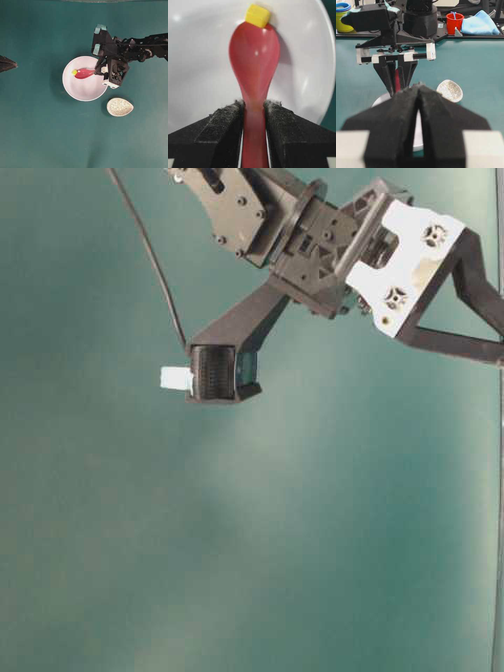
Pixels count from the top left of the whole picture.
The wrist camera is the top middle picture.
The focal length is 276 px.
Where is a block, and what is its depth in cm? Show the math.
Pixel: (258, 15)
Opposite edges: (253, 25), (262, 6)
Size in the image = √((262 - 253)² + (25 - 6)²) = 21 px
Physical size ≈ 1.5 cm
Depth = focal length · physical size / size in the image = 276 · 1.5 / 21 = 19.7 cm
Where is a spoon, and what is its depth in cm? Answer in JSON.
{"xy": [254, 61], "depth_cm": 17.6}
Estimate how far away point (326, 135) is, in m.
0.09
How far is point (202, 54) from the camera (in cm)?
23.1
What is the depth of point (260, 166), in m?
0.12
